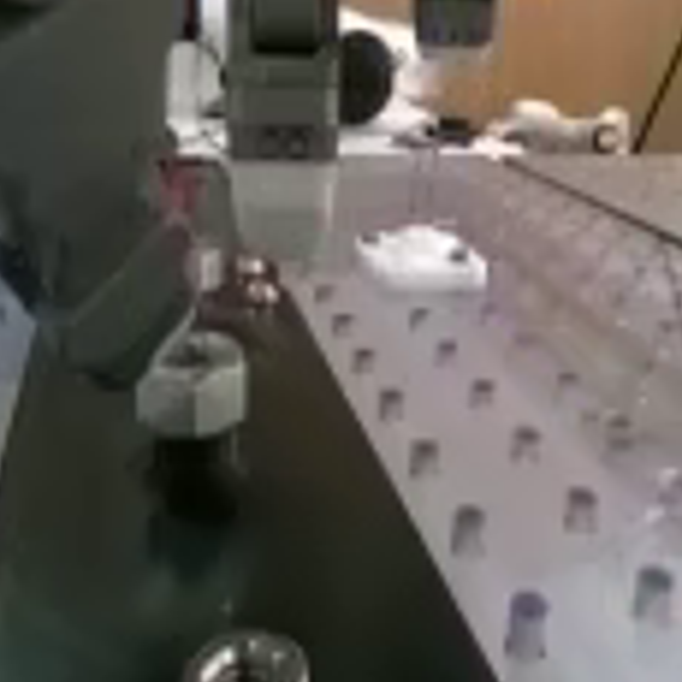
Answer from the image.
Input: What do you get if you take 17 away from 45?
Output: Taking 17 away from 45 leaves 28.
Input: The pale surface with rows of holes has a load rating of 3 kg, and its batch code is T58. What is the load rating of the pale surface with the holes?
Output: 3 kg
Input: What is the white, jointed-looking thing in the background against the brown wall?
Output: It looks like part of a robot arm
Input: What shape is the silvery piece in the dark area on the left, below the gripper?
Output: It is hexagonal, like a nut or bolt head.
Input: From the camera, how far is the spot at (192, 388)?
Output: Around 5.6 inches.
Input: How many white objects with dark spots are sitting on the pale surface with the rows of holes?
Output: There is one.
